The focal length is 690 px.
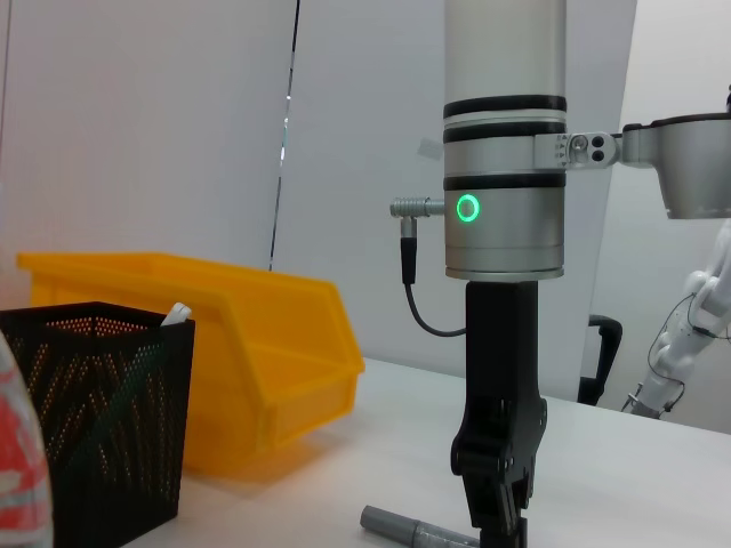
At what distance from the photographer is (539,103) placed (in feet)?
0.930

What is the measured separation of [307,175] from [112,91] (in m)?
0.297

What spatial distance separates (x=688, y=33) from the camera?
2151 mm

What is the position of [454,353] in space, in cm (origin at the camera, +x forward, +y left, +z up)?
(83.2, -11.5, -9.2)

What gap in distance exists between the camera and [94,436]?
0.320m

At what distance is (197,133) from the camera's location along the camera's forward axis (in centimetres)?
74.3

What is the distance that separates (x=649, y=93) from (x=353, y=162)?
167.8 cm

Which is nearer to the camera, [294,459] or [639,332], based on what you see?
[294,459]

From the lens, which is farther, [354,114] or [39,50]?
[354,114]

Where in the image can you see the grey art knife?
[420,532]

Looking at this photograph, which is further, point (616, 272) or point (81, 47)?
point (616, 272)

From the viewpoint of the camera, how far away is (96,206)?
2.080 ft

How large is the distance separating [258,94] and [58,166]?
0.992ft

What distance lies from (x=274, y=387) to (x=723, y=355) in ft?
6.747

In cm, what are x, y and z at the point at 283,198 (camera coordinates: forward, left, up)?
(89.5, 9.5, 10.2)

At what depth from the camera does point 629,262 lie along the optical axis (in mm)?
2255

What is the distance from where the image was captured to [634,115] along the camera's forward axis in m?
2.213

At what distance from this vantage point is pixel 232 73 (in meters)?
0.783
